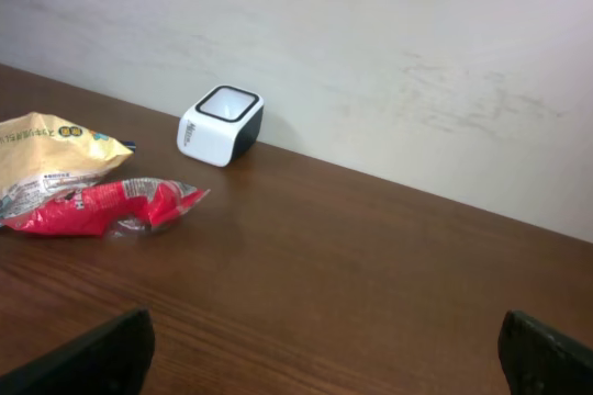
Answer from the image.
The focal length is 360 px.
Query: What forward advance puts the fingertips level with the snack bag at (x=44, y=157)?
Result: 268 mm
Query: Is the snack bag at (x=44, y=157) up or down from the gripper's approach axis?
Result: down
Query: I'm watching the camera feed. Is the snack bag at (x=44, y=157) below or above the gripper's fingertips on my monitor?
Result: above
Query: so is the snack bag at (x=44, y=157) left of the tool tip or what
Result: yes
